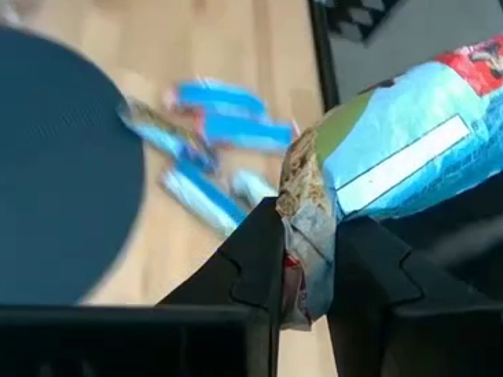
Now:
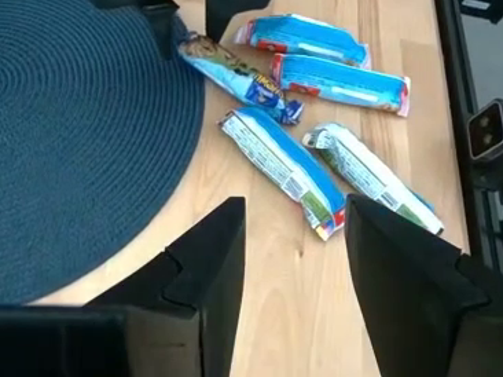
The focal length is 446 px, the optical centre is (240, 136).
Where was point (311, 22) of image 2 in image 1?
[222, 84]
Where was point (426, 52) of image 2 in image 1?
[309, 97]
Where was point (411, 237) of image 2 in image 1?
on the gripper
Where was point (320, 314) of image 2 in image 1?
hidden
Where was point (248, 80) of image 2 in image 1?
[179, 140]
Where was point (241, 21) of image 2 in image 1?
[166, 85]
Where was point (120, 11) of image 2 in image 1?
[65, 86]
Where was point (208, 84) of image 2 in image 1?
[146, 145]
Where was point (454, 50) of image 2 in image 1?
[329, 95]
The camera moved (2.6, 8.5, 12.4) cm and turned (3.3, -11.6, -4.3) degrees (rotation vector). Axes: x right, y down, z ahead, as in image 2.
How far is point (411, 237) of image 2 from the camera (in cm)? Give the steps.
Match in image 1: it moves with the camera, so can't triangulate
Depth ~ 7.9 cm
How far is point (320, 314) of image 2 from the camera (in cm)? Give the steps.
Match in image 1: hidden, so can't triangulate
Depth ~ 32.2 cm
